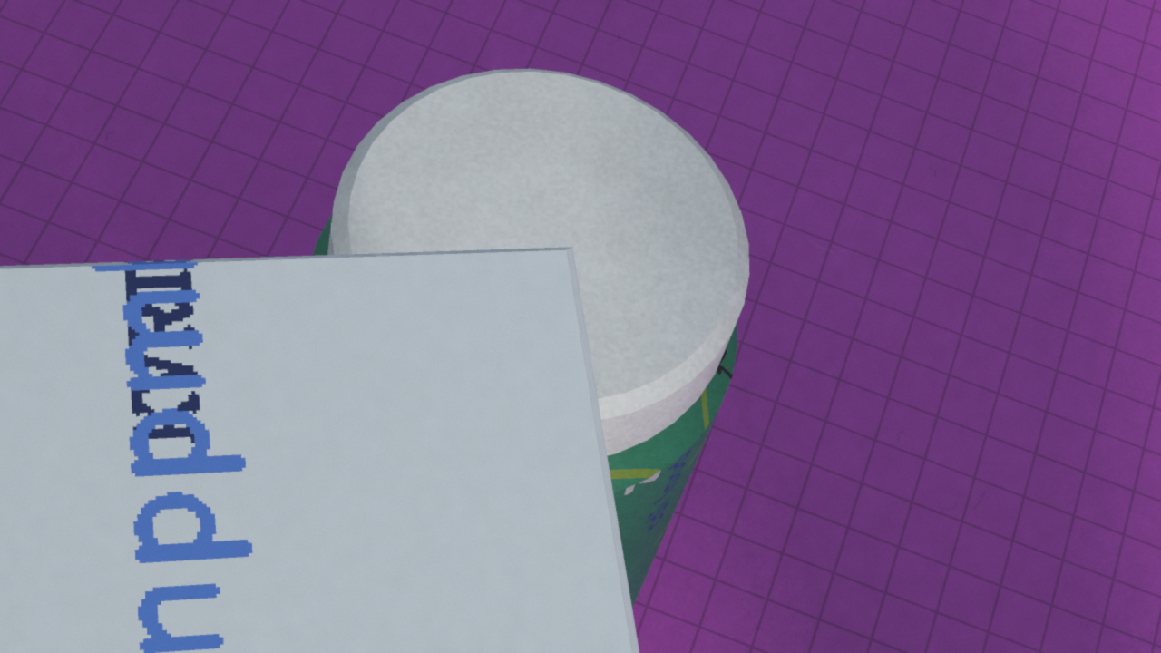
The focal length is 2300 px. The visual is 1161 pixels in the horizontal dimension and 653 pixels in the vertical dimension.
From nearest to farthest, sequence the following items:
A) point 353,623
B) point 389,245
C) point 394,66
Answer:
point 353,623, point 389,245, point 394,66

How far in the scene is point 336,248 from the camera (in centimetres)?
29.6

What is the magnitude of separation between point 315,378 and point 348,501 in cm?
1.1

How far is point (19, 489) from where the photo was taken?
0.17 meters

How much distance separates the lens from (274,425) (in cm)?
18.1

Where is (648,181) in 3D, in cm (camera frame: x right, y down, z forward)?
(0.9, -1.9, 30.7)

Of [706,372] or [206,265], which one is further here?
[706,372]

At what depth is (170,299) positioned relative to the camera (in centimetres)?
18.5

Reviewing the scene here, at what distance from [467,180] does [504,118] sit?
1.2cm

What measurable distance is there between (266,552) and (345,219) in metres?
0.13

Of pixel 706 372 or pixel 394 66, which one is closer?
pixel 706 372

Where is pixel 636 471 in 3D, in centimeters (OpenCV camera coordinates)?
(0.7, 1.9, 30.6)

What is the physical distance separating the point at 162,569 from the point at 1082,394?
31.1 centimetres

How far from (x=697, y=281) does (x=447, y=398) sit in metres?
0.12

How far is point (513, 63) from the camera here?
0.47 meters

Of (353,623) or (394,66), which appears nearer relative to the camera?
(353,623)

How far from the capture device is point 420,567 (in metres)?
0.18

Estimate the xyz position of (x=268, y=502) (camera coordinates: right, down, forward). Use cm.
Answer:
(-2.4, 1.4, 17.7)

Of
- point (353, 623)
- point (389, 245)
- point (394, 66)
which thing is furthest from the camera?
point (394, 66)

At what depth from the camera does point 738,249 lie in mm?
304

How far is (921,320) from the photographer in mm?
458

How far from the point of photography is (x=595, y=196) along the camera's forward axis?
0.999 feet

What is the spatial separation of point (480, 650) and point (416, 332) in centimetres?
2.8
